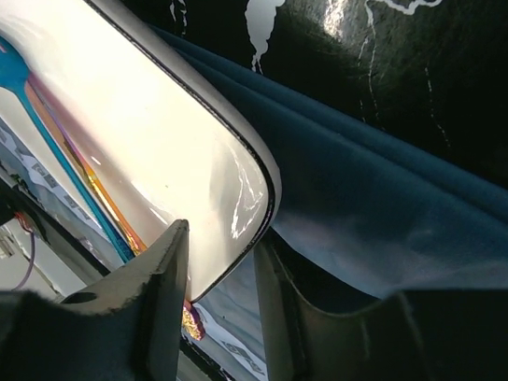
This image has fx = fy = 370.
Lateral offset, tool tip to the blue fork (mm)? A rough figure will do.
123 millimeters to the left to line up with the blue fork.
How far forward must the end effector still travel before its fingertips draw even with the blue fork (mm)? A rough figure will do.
101 millimeters in the pointing direction.
